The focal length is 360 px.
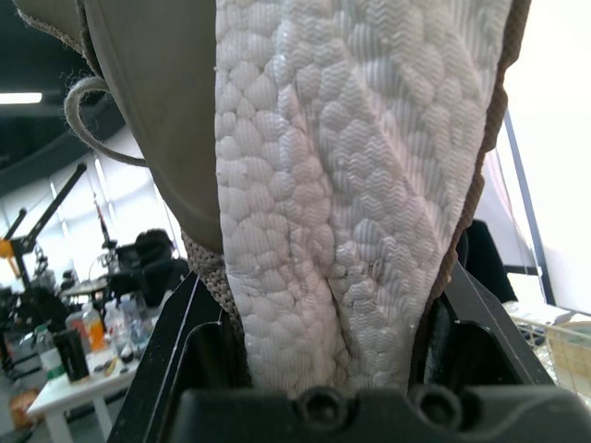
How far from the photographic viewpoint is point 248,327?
0.208 feet

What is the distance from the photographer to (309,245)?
0.061 metres

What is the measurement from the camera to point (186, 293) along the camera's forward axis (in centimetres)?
7.2

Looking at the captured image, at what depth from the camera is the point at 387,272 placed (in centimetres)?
6.2

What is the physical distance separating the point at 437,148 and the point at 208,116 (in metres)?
0.039

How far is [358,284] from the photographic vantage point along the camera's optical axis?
6.3cm

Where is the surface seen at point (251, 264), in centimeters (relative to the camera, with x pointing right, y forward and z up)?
(-0.7, 6.1, -0.7)

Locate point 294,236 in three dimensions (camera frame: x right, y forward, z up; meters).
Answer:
(0.000, 0.060, -0.002)

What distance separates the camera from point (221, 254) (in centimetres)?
6.8

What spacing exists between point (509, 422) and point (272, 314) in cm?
3.8

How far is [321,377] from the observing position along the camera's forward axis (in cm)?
6.5

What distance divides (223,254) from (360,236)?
2.6 cm

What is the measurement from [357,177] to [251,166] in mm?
17

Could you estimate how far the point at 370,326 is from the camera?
65 millimetres

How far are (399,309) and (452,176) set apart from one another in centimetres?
2.5

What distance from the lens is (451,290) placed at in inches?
2.67

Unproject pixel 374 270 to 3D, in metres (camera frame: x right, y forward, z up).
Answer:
(0.014, 0.062, -0.008)
